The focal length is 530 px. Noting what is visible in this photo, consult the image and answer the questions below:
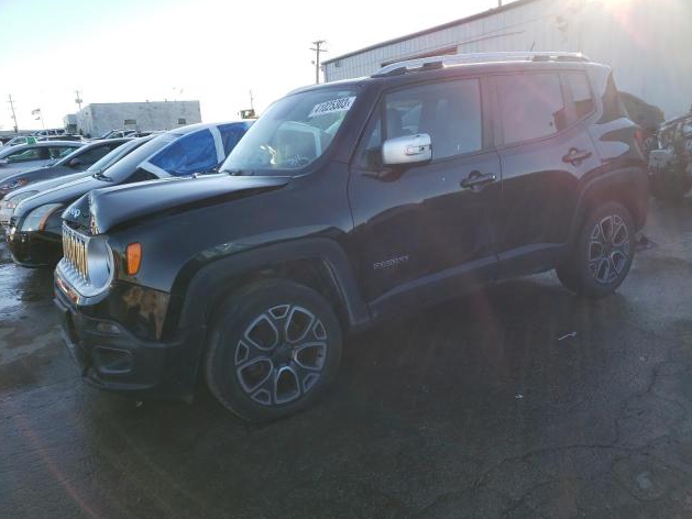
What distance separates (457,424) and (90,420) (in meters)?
2.19

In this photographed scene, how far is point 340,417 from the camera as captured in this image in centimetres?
308

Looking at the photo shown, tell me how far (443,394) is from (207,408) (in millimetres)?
1468

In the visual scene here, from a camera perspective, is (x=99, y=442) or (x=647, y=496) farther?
(x=99, y=442)

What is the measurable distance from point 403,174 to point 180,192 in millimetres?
1331

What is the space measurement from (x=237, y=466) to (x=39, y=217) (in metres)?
4.53

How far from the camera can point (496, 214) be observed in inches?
146

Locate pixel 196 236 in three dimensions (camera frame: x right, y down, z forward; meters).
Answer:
(-0.75, -0.11, 2.67)

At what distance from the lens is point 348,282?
122 inches

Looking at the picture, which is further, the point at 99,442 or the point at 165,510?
the point at 99,442

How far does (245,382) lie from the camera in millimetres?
2934

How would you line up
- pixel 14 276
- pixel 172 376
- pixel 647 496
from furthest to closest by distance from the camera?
1. pixel 14 276
2. pixel 172 376
3. pixel 647 496

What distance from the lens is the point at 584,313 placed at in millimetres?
4399

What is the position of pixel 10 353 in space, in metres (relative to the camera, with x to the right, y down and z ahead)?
(-2.78, 0.78, 4.39)

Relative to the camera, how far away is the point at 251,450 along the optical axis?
9.25 feet

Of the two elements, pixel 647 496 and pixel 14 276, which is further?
pixel 14 276

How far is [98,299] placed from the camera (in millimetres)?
2715

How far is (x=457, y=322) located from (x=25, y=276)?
5800mm

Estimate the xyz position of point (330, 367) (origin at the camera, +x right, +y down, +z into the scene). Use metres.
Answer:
(-0.09, 0.65, 3.17)

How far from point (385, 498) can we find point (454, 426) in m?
0.69

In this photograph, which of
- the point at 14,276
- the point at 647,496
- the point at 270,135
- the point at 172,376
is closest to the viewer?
the point at 647,496

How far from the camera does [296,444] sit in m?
2.85

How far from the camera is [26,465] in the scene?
283cm
